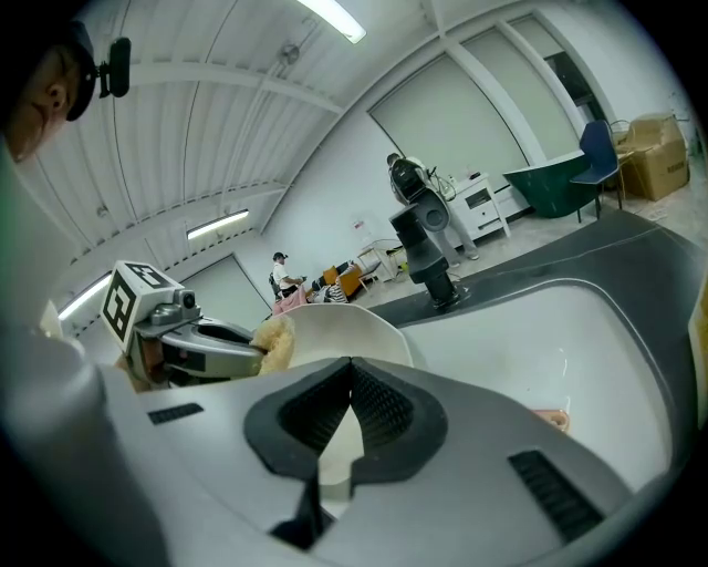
Input: Next: pixel (407, 384) or pixel (304, 256), which is closer to the camera? Tell me briefly.
Output: Pixel (407, 384), I think.
Input: what is distance of pixel (457, 199) to the camera
[feet] Tell me briefly.
Output: Somewhere near 5.7 feet.
Input: Which has the larger distance to the camera, pixel (263, 298) or pixel (466, 291)? Tell me briefly.
Output: Probably pixel (263, 298).
Input: is pixel (235, 224) nearer to camera compared to pixel (376, 150)
Return a boolean.
Output: false
Input: Straight-line distance, pixel (263, 298) to pixel (457, 199), in feet? Tell me briefly.
Output: It comes to 14.6 feet.
Input: What's the spatial distance between pixel (466, 291) and pixel (376, 150), in feet? Tell me briefly.
Output: It's about 9.6 feet.
